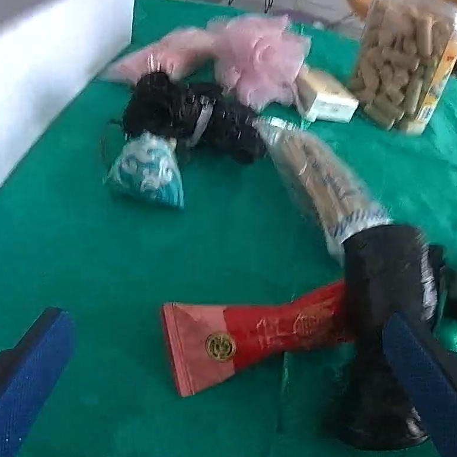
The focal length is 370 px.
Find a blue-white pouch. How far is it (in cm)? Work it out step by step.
Position in the image: (146, 177)
Endpoints: (113, 161), (181, 176)
Size in the image = √((181 - 113)² + (176 - 161)²) = 70 px
Actual size ≈ 4.4 cm
Depth = focal length · actual size / size in the image = 370 · 4.4 / 70 = 23.3 cm
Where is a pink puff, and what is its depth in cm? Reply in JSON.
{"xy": [258, 58], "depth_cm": 30.0}
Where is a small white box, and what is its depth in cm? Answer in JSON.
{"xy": [326, 94], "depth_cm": 32.8}
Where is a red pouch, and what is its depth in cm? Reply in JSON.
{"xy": [252, 335], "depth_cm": 15.9}
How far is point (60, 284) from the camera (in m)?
0.18
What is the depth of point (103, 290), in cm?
18.4
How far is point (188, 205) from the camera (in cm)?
23.7
